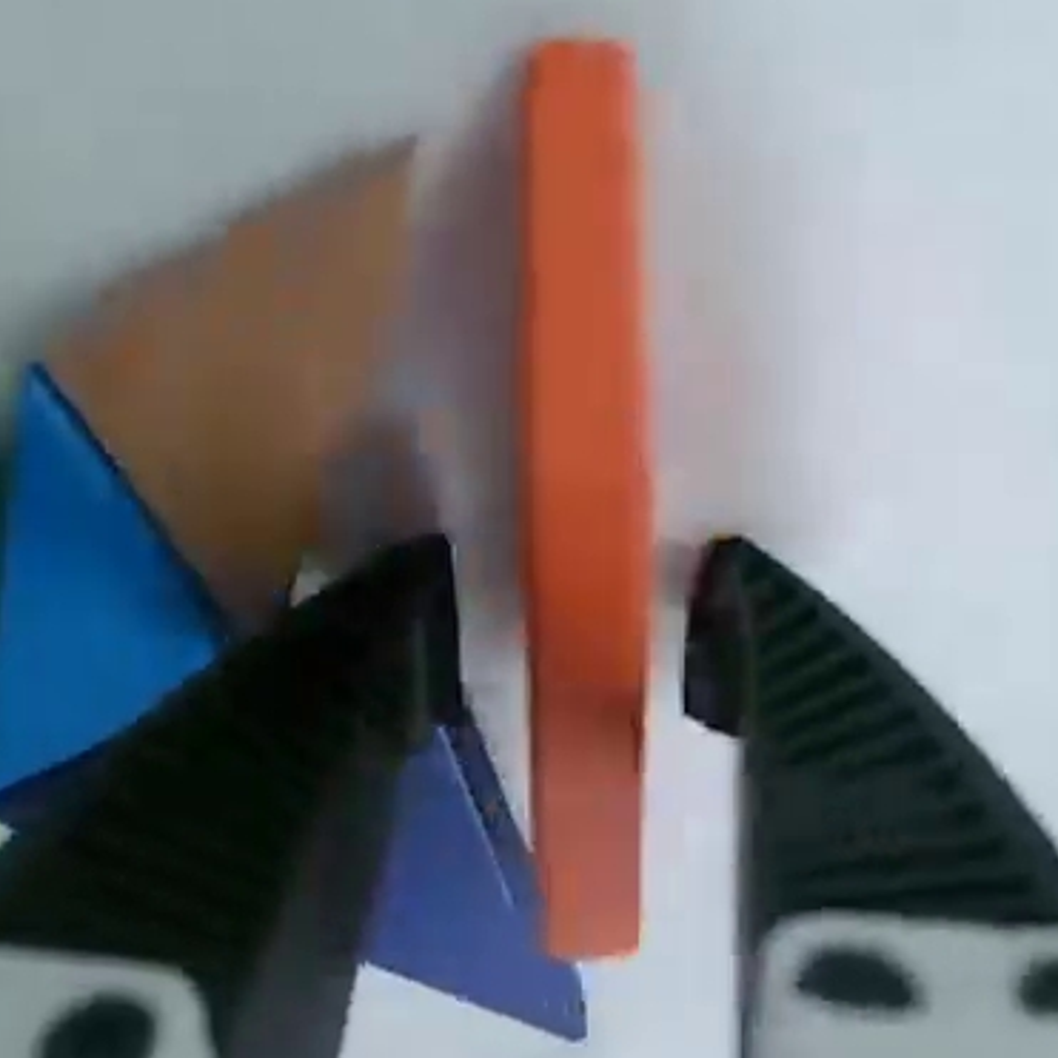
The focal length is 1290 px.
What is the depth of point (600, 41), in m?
0.107
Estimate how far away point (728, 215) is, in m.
0.116
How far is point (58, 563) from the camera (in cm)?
12.4
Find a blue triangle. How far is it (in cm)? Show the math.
Location: (106, 623)
Edges: (0, 579), (211, 609)
Size in pixels = sqrt((211 - 0)^2 + (609 - 579)^2) = 213 px
True size ≈ 2.0 cm
Distance from the camera = focal length * true size / size in pixels = 1290 * 2.0 / 213 = 12.1 cm
